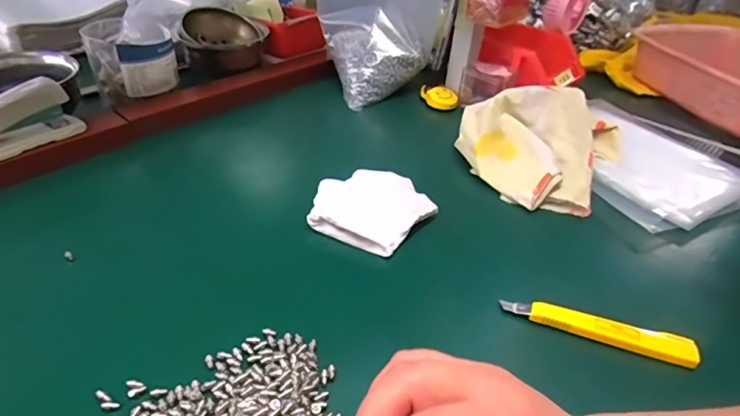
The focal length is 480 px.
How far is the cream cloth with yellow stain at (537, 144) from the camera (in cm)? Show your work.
Endpoints: (454, 145), (619, 145)
True size ≈ 18.3 cm
Size in pixels = 619 − 454 = 165 px
Distance from the camera = focal length × true size ÷ size in pixels = 480 × 18.3 ÷ 165 = 53.2 cm
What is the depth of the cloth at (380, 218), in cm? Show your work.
Endpoints: (321, 180), (424, 220)
True size ≈ 10.5 cm
Size in pixels = √((424 − 321)² + (220 − 180)²) = 110 px
Distance from the camera = focal length × true size ÷ size in pixels = 480 × 10.5 ÷ 110 = 45.8 cm
